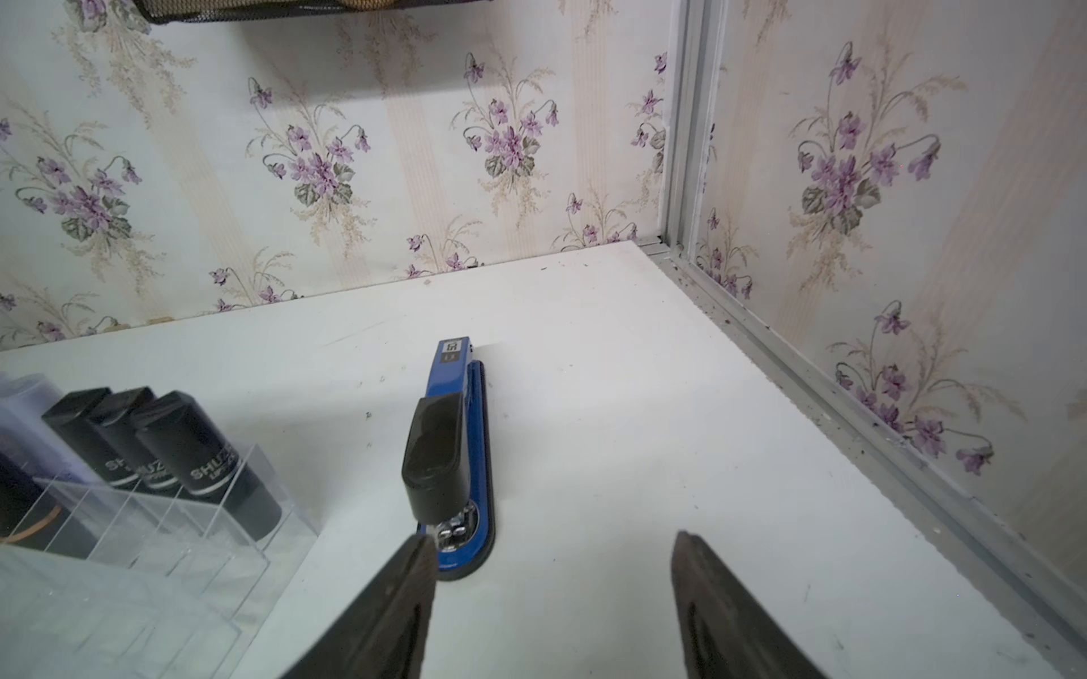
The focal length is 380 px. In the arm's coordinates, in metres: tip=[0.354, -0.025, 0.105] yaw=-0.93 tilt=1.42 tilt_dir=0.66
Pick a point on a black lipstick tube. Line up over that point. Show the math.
Black lipstick tube: at (179, 432)
Spot straight below the gripper: below the image
Offset right in the image ≈ -0.152 m
Offset up in the image ≈ 0.054 m
Image right, in the arm's axes = (cos(yaw), sin(yaw)) = (cos(-0.93), sin(-0.93)) = (0.598, -0.802)
Image up, in the arm's axes = (-sin(yaw), cos(yaw)) = (0.802, 0.598)
Move = offset right × image right + offset up × image up = -0.152 × (0.598, -0.802) + 0.054 × (0.802, 0.598) = (-0.048, 0.154) m
Goal = tip + move = (0.354, -0.025) + (-0.048, 0.154) = (0.306, 0.129) m
Distance to move = √((-0.048)² + 0.154²) = 0.161 m
Lined up before moving (within 0.02 m)? 0.161 ≥ 0.02, so no
